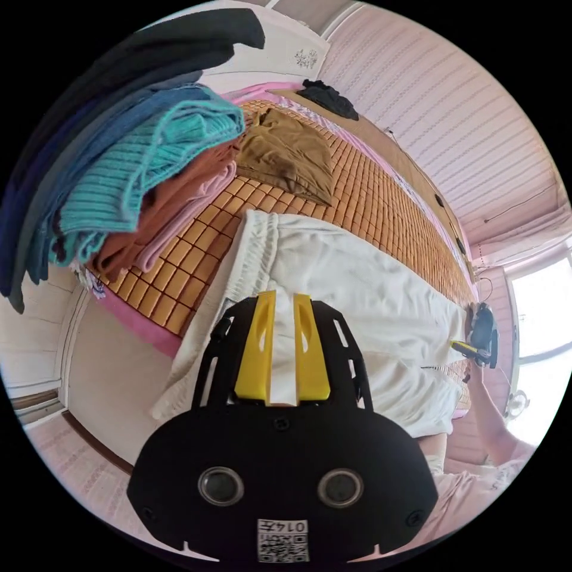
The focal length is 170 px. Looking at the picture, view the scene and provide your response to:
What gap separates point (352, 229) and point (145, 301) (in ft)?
1.27

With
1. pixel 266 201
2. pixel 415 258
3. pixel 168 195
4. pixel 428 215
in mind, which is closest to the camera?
pixel 168 195

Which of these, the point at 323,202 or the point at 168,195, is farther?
the point at 323,202

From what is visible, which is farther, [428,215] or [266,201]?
[428,215]

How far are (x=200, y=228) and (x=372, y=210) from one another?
41.2 cm

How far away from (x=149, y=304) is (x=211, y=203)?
6.99 inches

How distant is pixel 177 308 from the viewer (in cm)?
18.3

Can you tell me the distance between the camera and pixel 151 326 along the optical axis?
0.17m

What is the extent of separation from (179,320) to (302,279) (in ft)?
0.55

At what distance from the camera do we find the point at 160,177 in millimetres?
111

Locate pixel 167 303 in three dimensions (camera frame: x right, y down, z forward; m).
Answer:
(-0.151, 0.015, 0.179)

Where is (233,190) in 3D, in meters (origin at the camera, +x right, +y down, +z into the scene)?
(-0.092, -0.173, 0.248)

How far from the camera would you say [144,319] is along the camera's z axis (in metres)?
0.17

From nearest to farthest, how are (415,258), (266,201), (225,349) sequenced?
(225,349) → (266,201) → (415,258)

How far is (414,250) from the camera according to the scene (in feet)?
1.43

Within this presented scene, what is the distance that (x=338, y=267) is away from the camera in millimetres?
258

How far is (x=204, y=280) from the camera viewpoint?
0.668ft

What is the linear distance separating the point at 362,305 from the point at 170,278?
0.966 feet

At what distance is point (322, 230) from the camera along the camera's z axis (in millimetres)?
255

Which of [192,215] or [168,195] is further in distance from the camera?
[192,215]

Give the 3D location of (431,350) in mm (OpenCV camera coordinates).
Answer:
(414, 167, 357)

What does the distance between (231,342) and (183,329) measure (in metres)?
0.14

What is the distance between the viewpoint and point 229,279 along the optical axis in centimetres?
19.0
